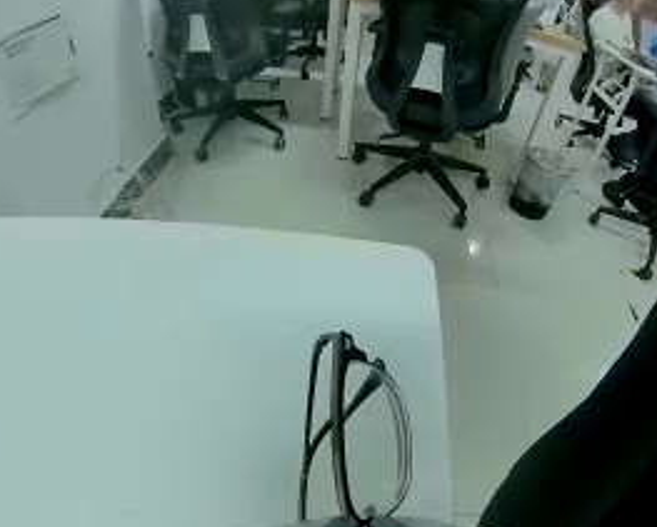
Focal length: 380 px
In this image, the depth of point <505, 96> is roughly 1.30 m.
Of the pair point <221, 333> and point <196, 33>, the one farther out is point <196, 33>.
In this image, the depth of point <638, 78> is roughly 1.43 m.
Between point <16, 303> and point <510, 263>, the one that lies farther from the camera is point <510, 263>.
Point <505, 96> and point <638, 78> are 0.87 m apart.
